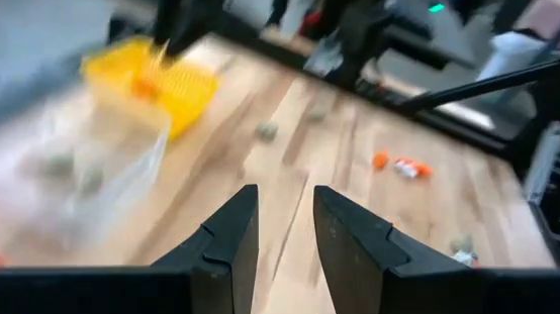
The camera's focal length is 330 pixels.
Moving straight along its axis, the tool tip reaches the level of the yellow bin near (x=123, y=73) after thirty-nine centimetres.
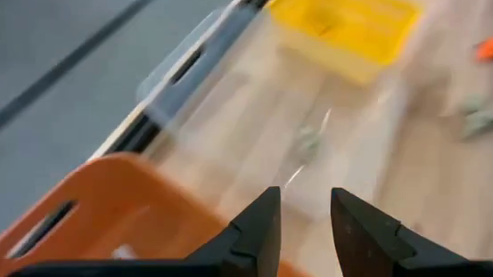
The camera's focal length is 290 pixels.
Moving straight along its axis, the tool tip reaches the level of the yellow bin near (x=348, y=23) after thirty-three centimetres.
